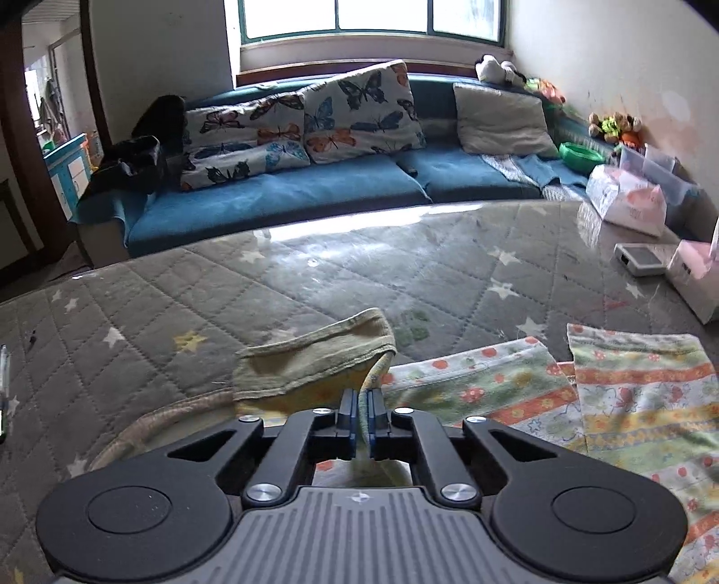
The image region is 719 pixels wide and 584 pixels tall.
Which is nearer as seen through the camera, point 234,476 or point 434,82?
point 234,476

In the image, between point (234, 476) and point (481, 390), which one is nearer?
point (234, 476)

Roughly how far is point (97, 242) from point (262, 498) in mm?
1296

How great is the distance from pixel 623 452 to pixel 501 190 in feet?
4.187

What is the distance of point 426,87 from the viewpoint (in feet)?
4.757

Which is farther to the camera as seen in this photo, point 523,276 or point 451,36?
point 451,36

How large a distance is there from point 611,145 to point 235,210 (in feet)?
6.196

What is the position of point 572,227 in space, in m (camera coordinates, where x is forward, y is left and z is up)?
(0.340, -0.258, 0.109)

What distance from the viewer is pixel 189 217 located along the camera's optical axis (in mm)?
1025

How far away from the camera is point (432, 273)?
0.272 metres

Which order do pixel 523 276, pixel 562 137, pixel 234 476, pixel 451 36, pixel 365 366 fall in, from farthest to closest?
pixel 451 36 > pixel 562 137 > pixel 523 276 > pixel 365 366 > pixel 234 476

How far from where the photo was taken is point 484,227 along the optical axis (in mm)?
325

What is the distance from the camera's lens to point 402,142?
1467 mm

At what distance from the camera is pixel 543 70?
167.3 centimetres

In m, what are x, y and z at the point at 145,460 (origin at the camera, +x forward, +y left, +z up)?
(0.062, 0.052, -0.035)

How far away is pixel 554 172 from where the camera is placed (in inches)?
50.90

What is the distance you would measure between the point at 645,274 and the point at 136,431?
48.5 centimetres

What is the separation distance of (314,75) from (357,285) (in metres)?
1.905

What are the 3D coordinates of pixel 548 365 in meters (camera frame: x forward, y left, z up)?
(0.197, -0.125, -0.033)

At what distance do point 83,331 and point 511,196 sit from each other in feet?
4.627

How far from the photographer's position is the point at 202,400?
0.619ft

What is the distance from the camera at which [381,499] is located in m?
0.058

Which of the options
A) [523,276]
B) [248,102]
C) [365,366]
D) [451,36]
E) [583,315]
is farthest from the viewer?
[451,36]
